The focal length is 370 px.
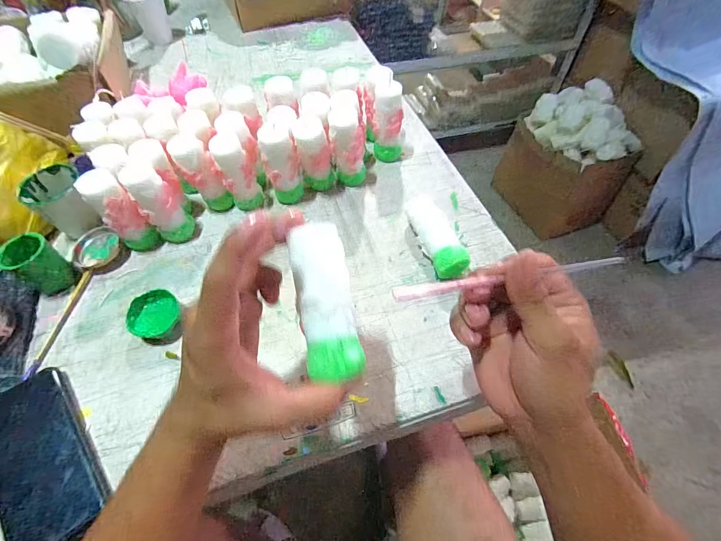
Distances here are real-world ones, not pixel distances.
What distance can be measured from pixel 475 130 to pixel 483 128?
0.156 feet

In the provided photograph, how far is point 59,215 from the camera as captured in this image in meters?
0.464

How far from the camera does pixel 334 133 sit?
473mm

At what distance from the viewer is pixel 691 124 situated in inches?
43.08

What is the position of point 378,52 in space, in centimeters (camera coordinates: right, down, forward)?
(6.2, -77.3, 132.1)

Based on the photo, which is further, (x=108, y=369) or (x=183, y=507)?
(x=108, y=369)

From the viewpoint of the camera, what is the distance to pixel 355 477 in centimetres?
97.4

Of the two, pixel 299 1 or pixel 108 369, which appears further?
pixel 299 1

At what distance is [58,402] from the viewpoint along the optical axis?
1.209ft

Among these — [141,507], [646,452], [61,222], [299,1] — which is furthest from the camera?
[646,452]

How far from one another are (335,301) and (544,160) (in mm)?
1295

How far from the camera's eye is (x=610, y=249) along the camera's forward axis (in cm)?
146.6

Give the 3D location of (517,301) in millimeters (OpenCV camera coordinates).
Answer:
(103, 20, 243)

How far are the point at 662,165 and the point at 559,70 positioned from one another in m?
0.688

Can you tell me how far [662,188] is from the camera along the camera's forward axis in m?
1.244

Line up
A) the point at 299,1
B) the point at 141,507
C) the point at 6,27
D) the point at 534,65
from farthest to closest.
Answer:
1. the point at 534,65
2. the point at 299,1
3. the point at 6,27
4. the point at 141,507

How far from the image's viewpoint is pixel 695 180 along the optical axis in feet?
3.994

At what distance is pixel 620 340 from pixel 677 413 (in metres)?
0.245

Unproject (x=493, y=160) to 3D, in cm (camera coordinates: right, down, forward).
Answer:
(61.4, -51.0, 172.3)

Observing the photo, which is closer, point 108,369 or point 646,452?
point 108,369

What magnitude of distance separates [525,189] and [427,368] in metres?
1.247

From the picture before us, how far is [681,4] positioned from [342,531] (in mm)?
1771

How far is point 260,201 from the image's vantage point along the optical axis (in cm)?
52.1
